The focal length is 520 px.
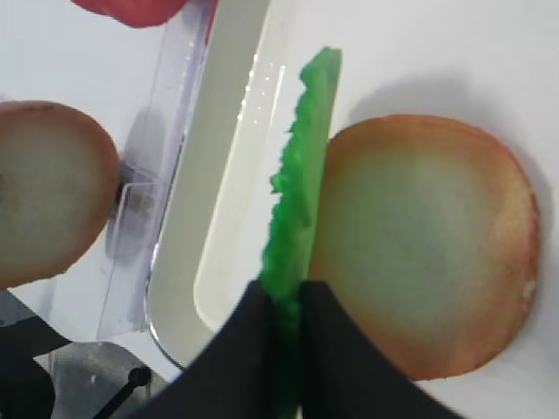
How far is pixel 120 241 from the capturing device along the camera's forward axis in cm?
29.5

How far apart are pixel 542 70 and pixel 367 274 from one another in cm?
9.4

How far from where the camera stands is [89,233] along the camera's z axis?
28.1 cm

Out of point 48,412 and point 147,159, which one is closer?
point 147,159

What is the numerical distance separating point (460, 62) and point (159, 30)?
16.3 centimetres

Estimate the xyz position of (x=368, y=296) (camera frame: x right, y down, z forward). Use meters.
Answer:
(0.034, 0.033, 0.196)

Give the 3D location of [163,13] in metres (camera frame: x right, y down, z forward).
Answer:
(-0.050, -0.086, 0.227)

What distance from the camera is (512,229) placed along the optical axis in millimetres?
170

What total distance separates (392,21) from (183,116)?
0.113m

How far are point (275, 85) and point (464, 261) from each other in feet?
0.383

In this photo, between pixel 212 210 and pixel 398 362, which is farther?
pixel 212 210

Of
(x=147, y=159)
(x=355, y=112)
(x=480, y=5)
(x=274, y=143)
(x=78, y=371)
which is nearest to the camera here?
(x=480, y=5)

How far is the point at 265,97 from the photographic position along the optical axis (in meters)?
0.242

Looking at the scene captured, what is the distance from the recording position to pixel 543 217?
179 mm

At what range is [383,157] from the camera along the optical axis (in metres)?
0.190

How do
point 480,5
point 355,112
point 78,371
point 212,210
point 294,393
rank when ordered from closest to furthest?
point 294,393, point 480,5, point 355,112, point 212,210, point 78,371

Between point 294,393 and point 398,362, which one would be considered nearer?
point 294,393

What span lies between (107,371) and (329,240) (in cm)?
161.6

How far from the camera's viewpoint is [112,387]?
162.6 centimetres

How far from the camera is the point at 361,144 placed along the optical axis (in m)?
0.195

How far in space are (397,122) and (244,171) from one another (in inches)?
3.47

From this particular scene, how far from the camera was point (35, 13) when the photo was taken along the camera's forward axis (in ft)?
1.093

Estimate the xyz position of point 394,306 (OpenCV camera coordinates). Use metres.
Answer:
(0.043, 0.036, 0.191)
